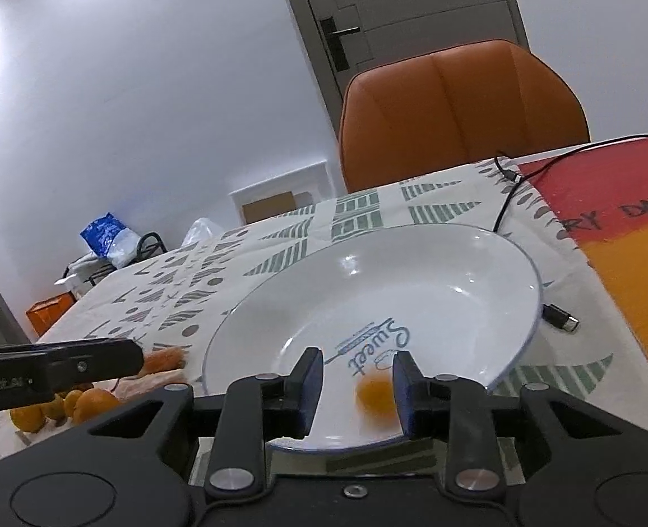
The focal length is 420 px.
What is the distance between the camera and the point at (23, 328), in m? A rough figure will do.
2.31 m
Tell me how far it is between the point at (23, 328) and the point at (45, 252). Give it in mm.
643 mm
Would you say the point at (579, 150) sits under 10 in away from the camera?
no
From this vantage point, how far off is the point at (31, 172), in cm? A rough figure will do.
193 cm
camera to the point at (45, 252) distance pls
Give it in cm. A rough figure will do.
215 cm
